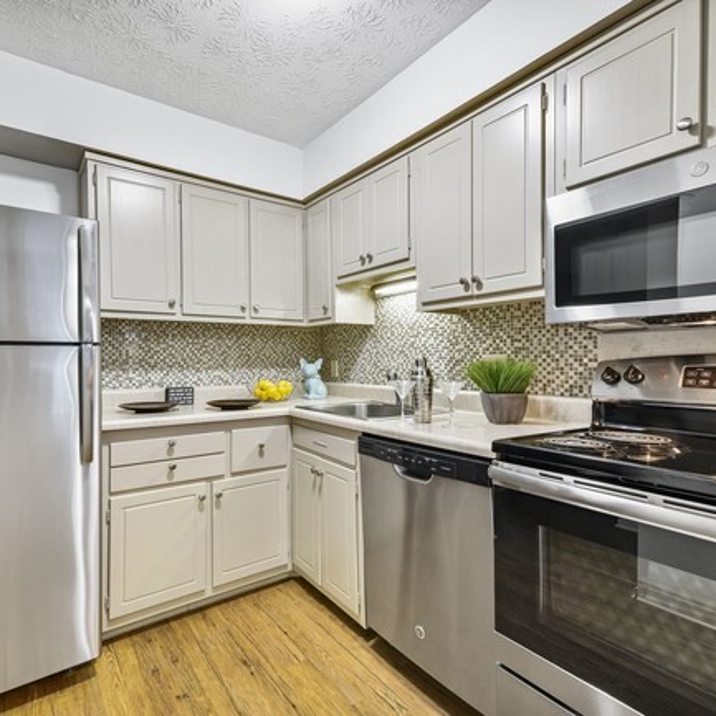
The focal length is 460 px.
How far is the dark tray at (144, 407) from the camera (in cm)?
235.5
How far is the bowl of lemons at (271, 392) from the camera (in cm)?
289.7
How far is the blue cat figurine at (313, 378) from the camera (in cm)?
304.9
